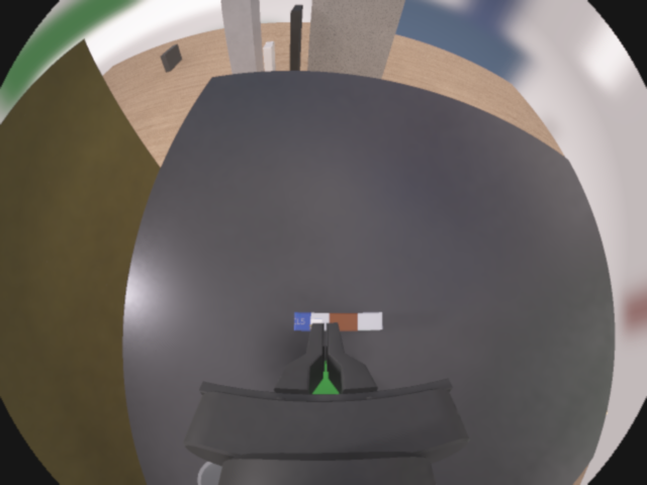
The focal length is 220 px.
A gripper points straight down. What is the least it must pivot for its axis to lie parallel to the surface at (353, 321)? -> 90°
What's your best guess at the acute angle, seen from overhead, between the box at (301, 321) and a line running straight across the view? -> 1°
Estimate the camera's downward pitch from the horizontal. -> 69°
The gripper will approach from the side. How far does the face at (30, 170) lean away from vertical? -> 0°
